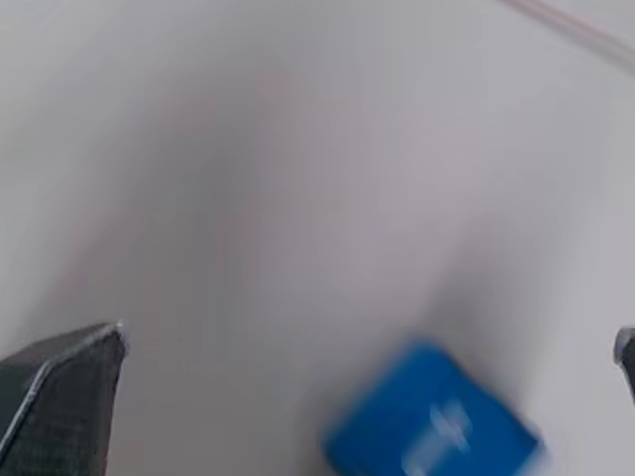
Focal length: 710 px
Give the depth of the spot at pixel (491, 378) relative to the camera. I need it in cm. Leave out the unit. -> 12.9
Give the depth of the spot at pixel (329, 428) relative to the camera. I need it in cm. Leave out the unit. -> 12.0
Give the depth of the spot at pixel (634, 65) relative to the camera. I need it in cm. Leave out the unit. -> 16.9
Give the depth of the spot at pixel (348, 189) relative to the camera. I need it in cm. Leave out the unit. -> 14.1
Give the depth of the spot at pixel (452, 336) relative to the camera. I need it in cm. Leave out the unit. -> 13.2
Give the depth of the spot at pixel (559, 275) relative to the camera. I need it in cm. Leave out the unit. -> 14.2
